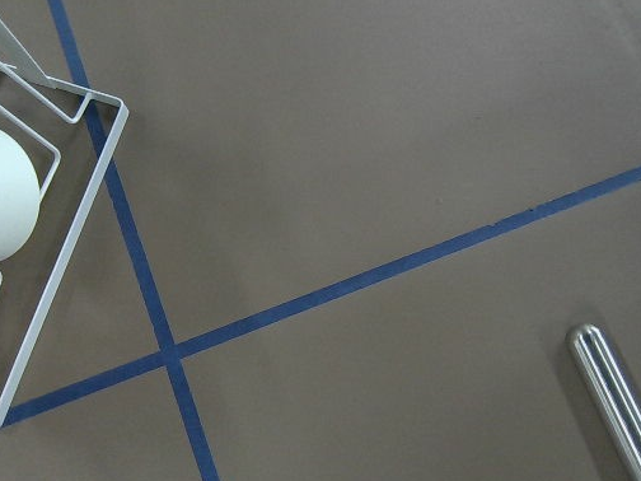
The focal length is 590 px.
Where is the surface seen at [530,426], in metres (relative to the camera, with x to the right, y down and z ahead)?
(0.137, 0.121, 0.381)

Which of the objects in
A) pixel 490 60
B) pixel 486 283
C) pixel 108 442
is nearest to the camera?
pixel 108 442

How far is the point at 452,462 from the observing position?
0.375 meters

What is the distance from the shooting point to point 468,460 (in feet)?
1.231

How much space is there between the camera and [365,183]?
0.414 meters

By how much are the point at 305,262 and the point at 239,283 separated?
0.151 feet

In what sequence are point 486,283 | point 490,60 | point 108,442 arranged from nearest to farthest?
point 108,442 → point 486,283 → point 490,60

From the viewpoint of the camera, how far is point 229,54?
43.3 centimetres

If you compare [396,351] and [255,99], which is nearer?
[396,351]

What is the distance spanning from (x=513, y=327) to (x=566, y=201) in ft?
0.328

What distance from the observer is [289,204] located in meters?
0.409

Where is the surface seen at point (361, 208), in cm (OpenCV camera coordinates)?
(2.9, -2.3, 41.0)

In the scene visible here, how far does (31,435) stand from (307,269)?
199mm

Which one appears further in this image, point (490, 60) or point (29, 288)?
point (490, 60)

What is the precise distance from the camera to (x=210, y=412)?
37.7 cm

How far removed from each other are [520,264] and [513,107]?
0.117 meters

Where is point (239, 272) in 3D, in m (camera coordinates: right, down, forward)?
(-0.054, 0.022, 0.398)

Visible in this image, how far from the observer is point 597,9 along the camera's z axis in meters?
0.452

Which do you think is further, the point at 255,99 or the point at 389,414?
the point at 255,99

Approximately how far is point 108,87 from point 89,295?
0.148 meters

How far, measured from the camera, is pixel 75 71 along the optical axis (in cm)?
42.5

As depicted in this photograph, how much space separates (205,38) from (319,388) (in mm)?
262

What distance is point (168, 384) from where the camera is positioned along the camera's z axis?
1.248 ft
